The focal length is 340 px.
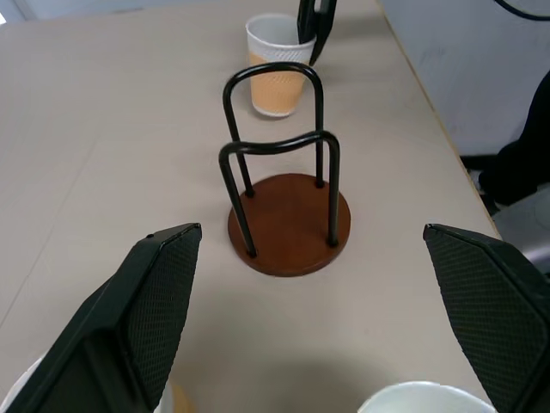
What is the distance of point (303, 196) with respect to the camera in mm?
303

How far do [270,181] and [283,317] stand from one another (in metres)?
0.127

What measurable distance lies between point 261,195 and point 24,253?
229 mm

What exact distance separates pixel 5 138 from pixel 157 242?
487 mm

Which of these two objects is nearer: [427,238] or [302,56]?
[427,238]

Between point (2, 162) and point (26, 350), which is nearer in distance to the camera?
point (26, 350)

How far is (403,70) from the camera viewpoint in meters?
0.431

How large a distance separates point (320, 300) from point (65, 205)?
0.275m

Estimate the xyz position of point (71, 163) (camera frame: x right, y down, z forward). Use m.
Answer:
(-0.234, -0.052, 0.384)

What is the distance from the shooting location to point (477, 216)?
0.285 m

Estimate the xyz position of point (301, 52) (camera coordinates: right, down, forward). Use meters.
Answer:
(0.025, -0.153, 0.332)

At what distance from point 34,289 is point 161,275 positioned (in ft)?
0.946

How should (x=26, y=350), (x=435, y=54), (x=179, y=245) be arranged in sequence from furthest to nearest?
(x=435, y=54), (x=26, y=350), (x=179, y=245)

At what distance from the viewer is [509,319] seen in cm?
6.7

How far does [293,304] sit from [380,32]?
43.6cm

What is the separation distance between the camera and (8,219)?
0.342 metres

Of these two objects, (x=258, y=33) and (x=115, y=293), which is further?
(x=258, y=33)

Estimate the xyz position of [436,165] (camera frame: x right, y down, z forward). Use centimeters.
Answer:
(15.6, -4.1, 32.6)

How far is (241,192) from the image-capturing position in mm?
324

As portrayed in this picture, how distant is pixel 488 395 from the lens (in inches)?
2.90

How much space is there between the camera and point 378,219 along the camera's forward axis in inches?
11.50

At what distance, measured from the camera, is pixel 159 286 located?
72 millimetres

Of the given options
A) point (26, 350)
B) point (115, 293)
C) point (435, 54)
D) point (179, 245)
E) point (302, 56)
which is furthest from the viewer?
point (435, 54)
